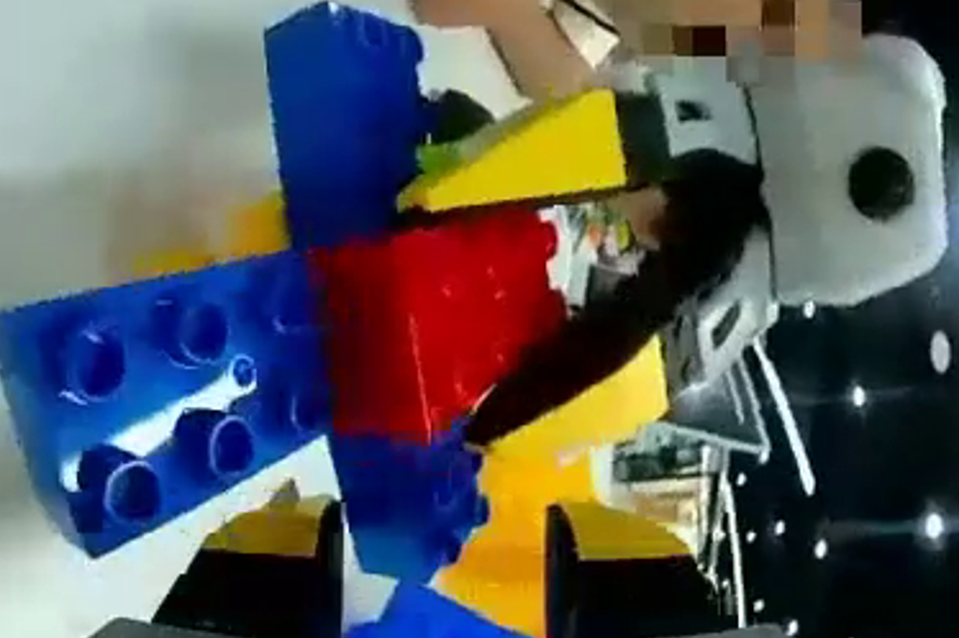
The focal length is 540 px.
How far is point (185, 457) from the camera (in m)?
0.062
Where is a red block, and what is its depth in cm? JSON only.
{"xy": [434, 311], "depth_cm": 8.5}
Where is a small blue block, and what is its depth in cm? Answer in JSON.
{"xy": [91, 362], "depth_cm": 5.2}
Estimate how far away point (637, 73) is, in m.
0.123
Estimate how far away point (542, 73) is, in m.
0.612
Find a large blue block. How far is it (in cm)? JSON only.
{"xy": [416, 503], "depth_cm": 10.0}
